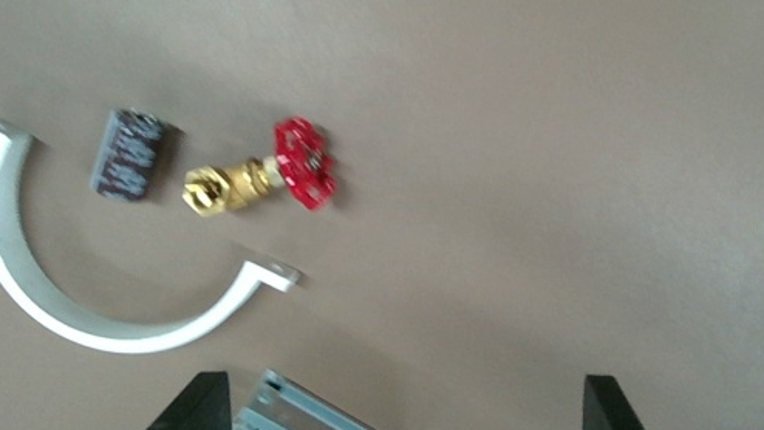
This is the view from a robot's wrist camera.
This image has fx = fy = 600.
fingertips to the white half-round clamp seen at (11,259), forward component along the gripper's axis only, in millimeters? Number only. 179
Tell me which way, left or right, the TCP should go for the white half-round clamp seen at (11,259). left
